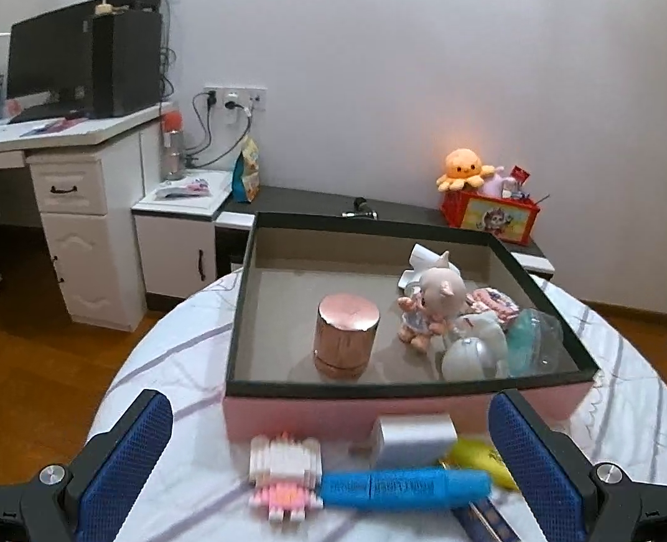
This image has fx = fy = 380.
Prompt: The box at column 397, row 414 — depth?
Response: 8.8 in

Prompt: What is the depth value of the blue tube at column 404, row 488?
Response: 7.6 in

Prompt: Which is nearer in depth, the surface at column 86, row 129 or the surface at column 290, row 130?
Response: the surface at column 86, row 129

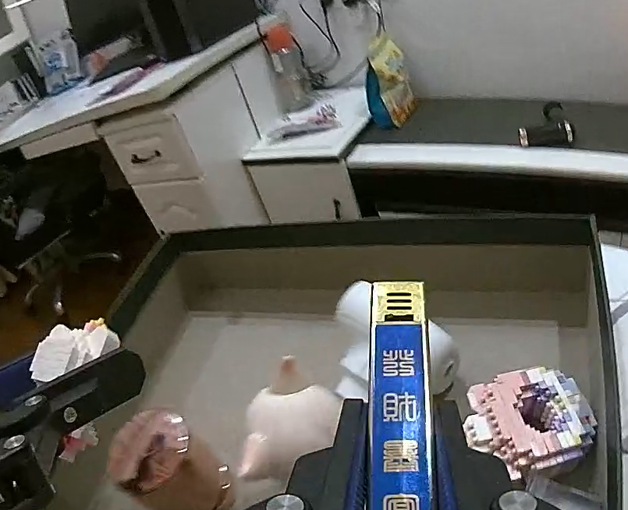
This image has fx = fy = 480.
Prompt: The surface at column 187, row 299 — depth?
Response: 13.6 in

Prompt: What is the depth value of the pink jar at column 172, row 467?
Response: 7.3 in

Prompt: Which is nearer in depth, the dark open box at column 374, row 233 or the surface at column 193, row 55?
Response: the dark open box at column 374, row 233

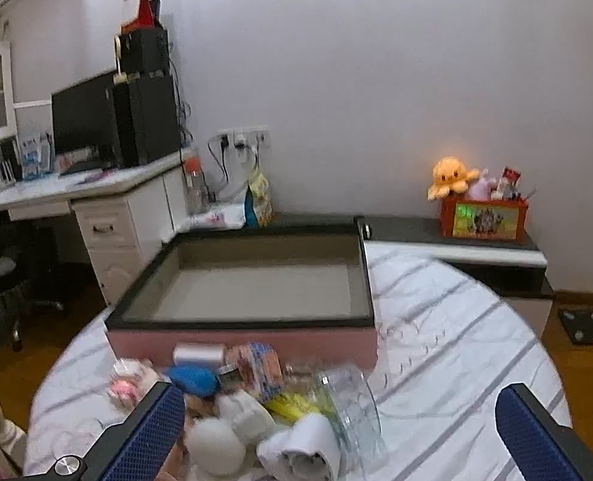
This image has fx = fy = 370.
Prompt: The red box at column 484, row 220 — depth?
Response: 48.9 in

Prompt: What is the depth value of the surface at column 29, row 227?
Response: 65.1 in

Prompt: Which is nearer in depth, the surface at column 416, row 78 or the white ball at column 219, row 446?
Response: the white ball at column 219, row 446

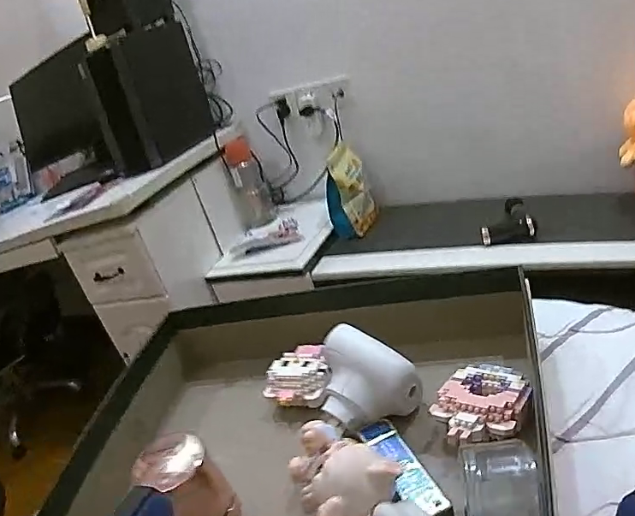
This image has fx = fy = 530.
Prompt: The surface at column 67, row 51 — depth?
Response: 57.0 in

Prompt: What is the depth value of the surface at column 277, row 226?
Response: 58.0 in

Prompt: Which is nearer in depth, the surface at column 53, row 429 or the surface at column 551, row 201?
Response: the surface at column 551, row 201

